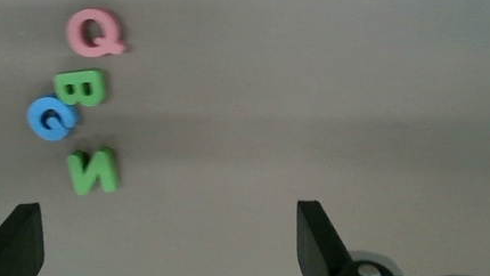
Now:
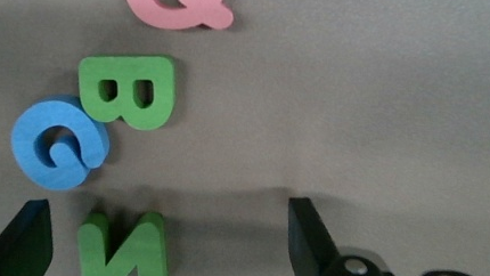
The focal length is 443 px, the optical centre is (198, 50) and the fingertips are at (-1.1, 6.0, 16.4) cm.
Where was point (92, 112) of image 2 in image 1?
[64, 100]
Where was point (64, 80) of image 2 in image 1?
[47, 86]
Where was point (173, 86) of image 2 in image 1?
[101, 83]
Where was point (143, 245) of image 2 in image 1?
[100, 163]
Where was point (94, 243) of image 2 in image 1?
[75, 164]
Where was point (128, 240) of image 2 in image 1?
[93, 161]
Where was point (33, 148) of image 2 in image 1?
[39, 122]
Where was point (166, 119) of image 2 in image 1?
[101, 99]
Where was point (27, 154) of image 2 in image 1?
[36, 125]
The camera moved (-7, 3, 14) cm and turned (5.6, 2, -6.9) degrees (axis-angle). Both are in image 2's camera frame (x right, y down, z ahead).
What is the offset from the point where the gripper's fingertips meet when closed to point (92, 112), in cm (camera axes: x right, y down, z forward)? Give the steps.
Match in image 1: (64, 100)
Lens distortion: small
Without the rotation = (64, 100) rotated by (-5.6, -2, 6.9) degrees = (37, 127)
Disparity in x = 37 - 92 = -55 px
Pixels from centre = 37 - 198 = -161 px
Depth = (focal length * move right - pixels from centre * move ahead) / disparity = (443 * (-7) - (-161) * 14) / (-55) = (-3101 - (-2254)) / (-55) = -847 / (-55) = 15.4 cm
Right of the camera = (x - centre x) * depth / focal length = (92 - 198) * 15.4 / 443 = -3.7 cm
Down from the camera = (y - centre y) * depth / focal length = (112 - 50) * 15.4 / 443 = 2.2 cm
Offset = (right, down, depth) - fingertips = (-3.7, 2.2, 15.4) - (-1.1, 6.0, 16.4) = (-2.6, -3.8, -1.0) cm
Between the fingers? no
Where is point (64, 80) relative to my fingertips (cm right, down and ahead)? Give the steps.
Match in image 1: (47, 86)
Lens distortion: small
Without the rotation = (47, 86) rotated by (-5.6, -2, 6.9) degrees = (22, 111)
Disparity in x = 22 - 64 = -42 px
Pixels from centre = 22 - 198 = -176 px
Depth = (focal length * move right - pixels from centre * move ahead) / disparity = (443 * (-7) - (-176) * 14) / (-42) = (-3101 - (-2464)) / (-42) = -637 / (-42) = 15.2 cm
Right of the camera = (x - centre x) * depth / focal length = (64 - 198) * 15.2 / 443 = -4.6 cm
Down from the camera = (y - centre y) * depth / focal length = (80 - 50) * 15.2 / 443 = 1.0 cm
Offset = (right, down, depth) - fingertips = (-4.6, 1.0, 15.2) - (-1.1, 6.0, 16.4) = (-3.5, -5.0, -1.2) cm
Between the fingers? no
